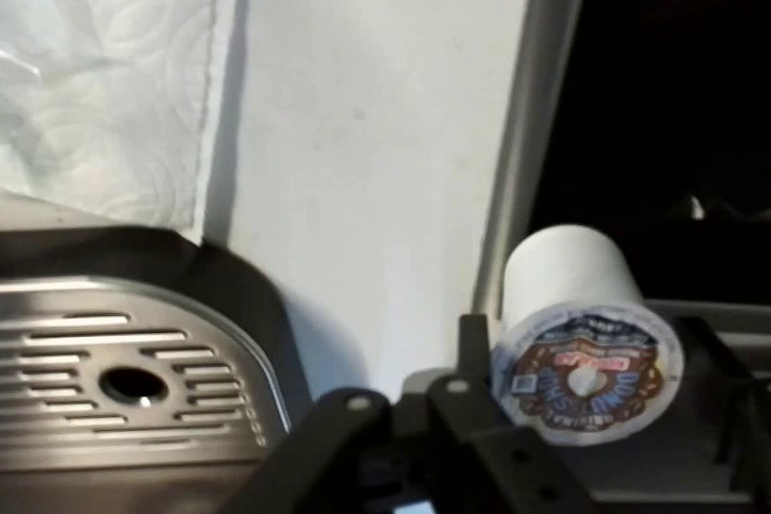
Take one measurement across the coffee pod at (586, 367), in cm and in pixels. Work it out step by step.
Actual size ~ 5.9 cm
Opposite edges: (511, 254), (631, 434)
Apparent size = sqrt((631 - 511)**2 + (434 - 254)**2) = 216 px
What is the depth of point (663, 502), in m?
0.10
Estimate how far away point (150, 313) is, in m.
0.25
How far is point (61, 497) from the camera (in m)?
0.31
